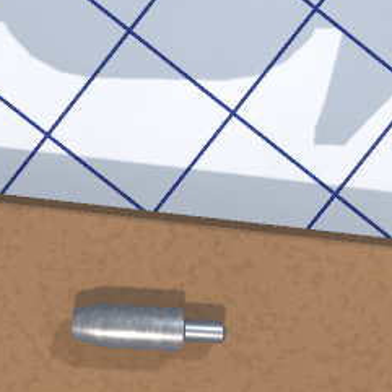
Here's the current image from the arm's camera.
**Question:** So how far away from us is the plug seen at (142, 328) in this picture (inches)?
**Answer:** roughly 8.1 inches

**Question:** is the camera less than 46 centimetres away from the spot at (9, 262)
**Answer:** yes

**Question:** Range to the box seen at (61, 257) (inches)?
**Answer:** roughly 8.4 inches

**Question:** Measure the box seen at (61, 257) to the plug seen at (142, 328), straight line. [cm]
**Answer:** roughly 2.8 centimetres

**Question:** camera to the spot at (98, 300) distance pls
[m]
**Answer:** roughly 0.215 metres

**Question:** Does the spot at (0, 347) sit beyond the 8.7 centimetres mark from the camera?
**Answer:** yes

